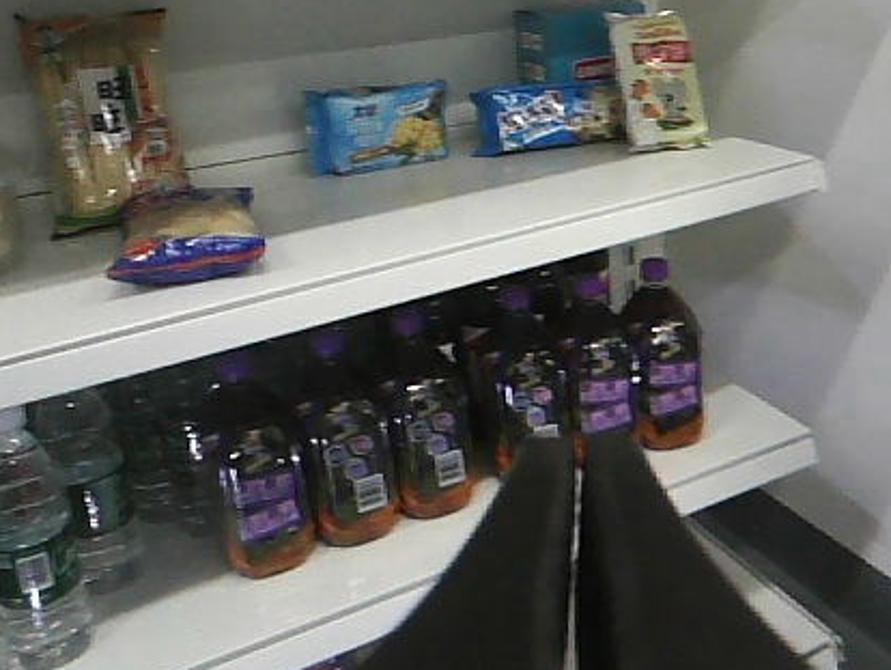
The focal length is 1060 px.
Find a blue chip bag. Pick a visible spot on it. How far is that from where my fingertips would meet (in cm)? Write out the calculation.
Where the fingertips would meet: at (583, 515), depth ≈ 12.0 cm
Blue chip bag: at (521, 119), depth ≈ 114.0 cm
Forward = object depth − fingertip depth = 114.0 − 12.0 = 102.0 cm
Right of the fingertips ≈ -6.5 cm
Down from the fingertips ≈ -17.0 cm
Straight-line distance = √(forward² + right² + down²) = √(102.0² + (-6.5)² + (-17.0)²) = 103.6 cm
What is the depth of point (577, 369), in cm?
104.2
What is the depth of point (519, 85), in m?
1.164
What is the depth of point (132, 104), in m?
0.968
